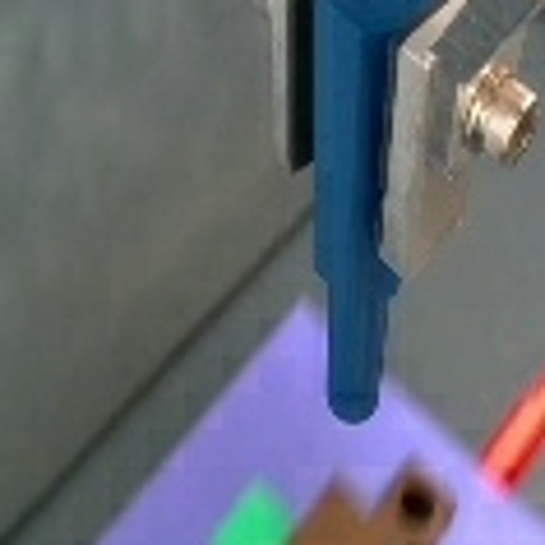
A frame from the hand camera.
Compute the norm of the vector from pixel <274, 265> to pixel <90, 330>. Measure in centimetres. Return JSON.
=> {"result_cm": 13.8}
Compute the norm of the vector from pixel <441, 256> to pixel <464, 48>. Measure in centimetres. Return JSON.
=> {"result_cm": 42.2}
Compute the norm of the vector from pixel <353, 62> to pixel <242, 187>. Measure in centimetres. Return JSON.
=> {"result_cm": 39.4}
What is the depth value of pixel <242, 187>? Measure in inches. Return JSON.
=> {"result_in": 20.2}
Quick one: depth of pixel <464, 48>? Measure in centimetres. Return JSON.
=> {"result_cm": 10.9}
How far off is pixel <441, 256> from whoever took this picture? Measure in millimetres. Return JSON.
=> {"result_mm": 520}
